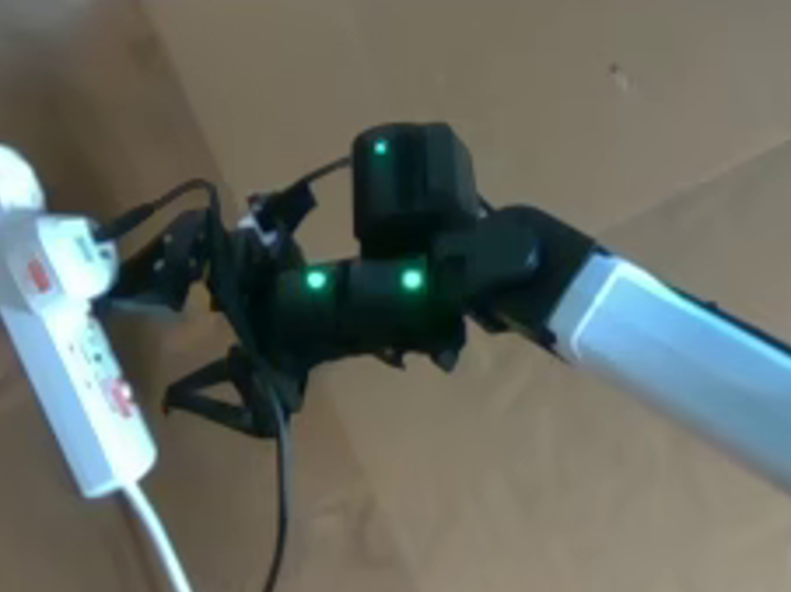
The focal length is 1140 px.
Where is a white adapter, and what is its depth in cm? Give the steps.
Pixel: (47, 264)
Opposite edges: (12, 334), (107, 290)
Size in the image = √((107 − 12)² + (334 − 290)²) = 105 px
Actual size ≈ 5.7 cm
Distance from the camera = focal length × actual size / size in the image = 1140 × 5.7 / 105 = 61.9 cm
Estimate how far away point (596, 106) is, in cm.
97.2
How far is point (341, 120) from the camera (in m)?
1.029
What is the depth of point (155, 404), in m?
0.756
